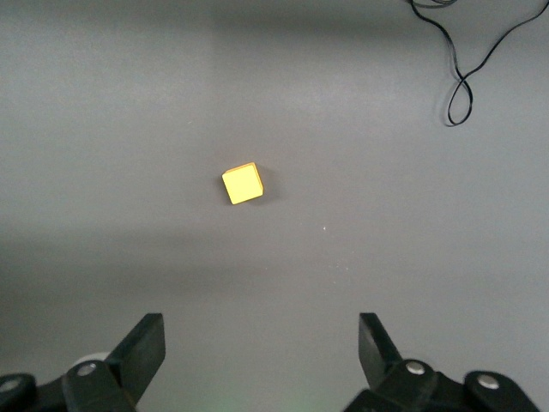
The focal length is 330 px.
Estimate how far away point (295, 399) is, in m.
0.651
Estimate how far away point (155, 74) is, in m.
0.523
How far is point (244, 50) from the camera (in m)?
0.519
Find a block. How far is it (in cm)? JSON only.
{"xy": [243, 180], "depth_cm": 51.3}
